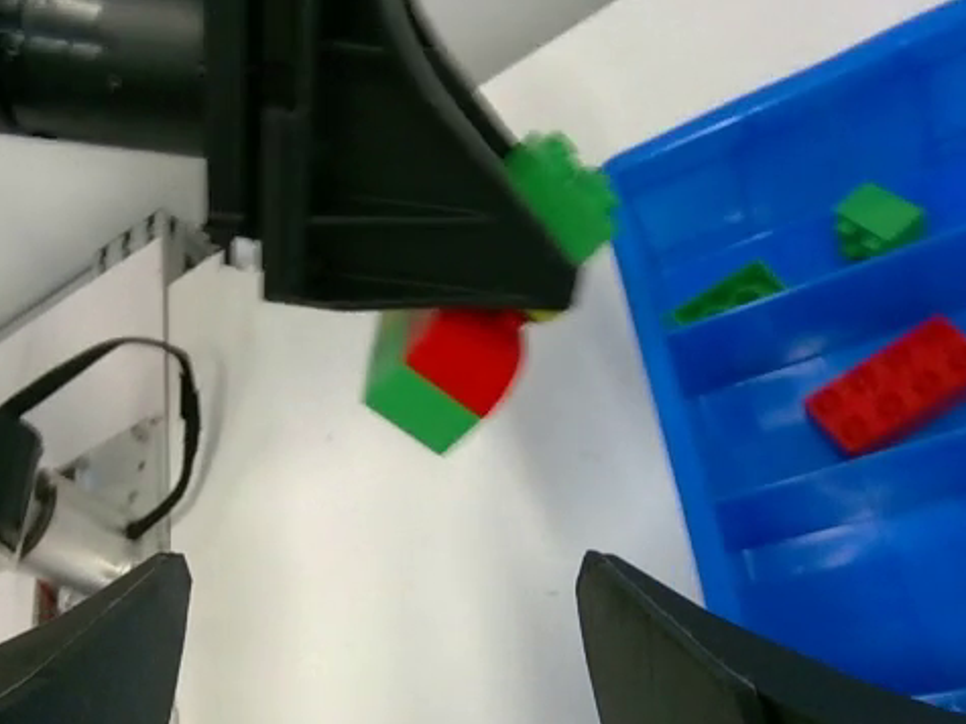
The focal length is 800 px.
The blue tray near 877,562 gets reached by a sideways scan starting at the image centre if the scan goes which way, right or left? Right
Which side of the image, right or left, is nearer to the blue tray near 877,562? Right
